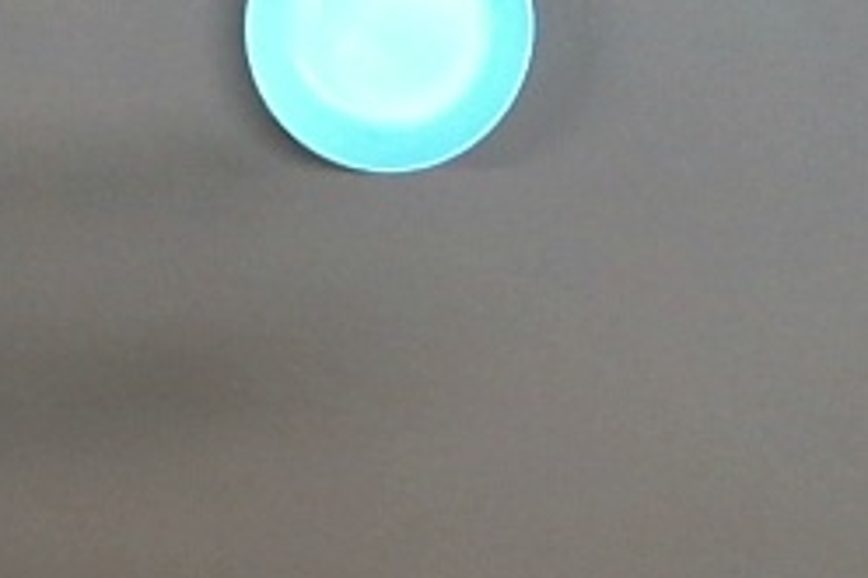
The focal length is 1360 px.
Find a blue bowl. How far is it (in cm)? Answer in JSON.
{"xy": [386, 15], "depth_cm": 59.6}
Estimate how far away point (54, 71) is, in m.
0.61
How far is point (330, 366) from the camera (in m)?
0.63
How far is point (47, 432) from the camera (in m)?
0.64
